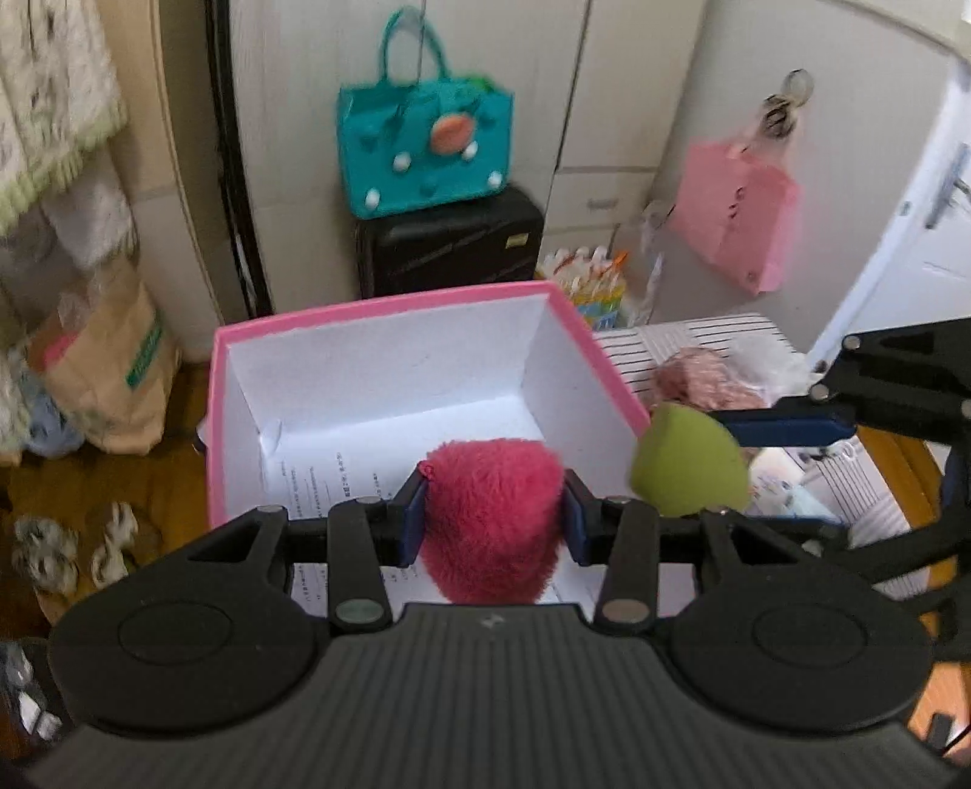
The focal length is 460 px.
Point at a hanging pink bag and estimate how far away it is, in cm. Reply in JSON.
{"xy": [737, 212], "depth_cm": 85.2}
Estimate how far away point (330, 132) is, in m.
0.745
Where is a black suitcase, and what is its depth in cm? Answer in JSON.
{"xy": [449, 246], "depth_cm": 79.3}
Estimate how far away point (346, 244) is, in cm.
95.4
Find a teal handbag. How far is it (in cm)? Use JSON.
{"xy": [425, 155], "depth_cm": 69.2}
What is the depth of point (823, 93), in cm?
59.6
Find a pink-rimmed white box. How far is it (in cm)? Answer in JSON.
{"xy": [388, 315], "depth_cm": 25.7}
